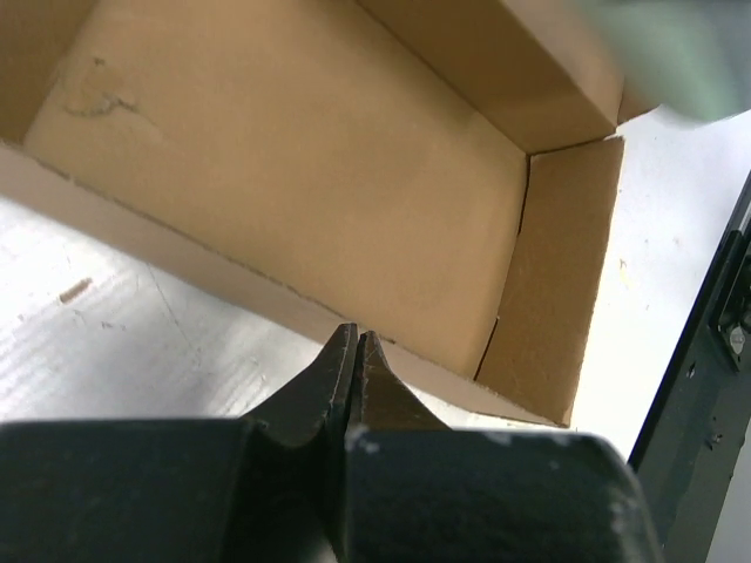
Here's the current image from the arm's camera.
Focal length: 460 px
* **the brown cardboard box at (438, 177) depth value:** 27.4 centimeters.
